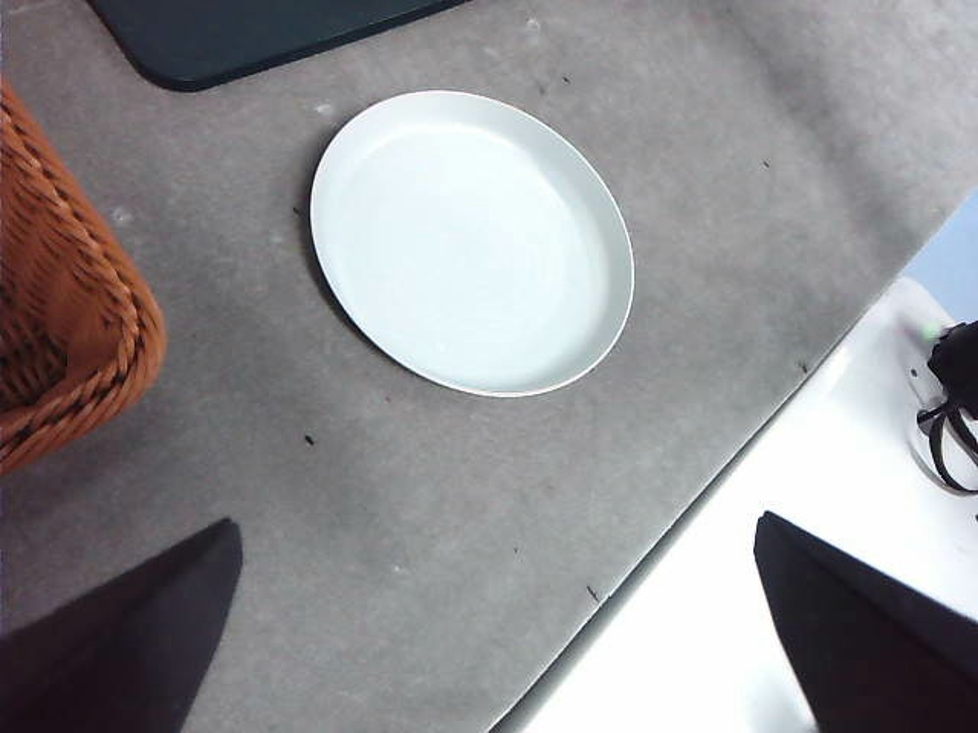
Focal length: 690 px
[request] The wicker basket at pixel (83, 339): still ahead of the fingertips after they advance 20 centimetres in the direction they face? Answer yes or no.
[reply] no
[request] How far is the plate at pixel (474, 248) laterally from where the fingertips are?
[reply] left: 1.6 centimetres
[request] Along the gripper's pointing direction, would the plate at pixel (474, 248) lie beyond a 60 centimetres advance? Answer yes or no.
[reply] no
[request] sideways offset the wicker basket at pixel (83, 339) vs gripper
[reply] left: 16.5 centimetres
